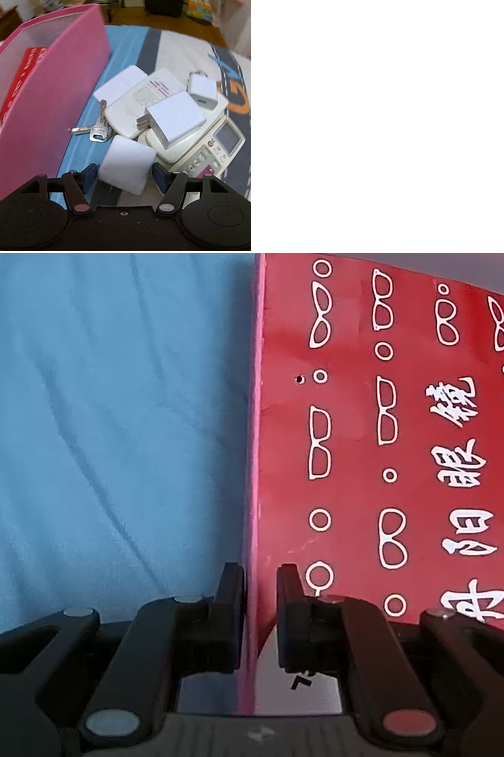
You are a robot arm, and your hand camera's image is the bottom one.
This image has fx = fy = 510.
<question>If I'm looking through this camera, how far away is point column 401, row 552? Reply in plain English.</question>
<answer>It's roughly 207 millimetres from the lens.</answer>
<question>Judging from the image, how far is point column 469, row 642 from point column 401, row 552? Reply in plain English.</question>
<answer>They're about 130 millimetres apart.</answer>
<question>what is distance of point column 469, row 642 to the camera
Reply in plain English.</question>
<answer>Looks like 80 millimetres.</answer>
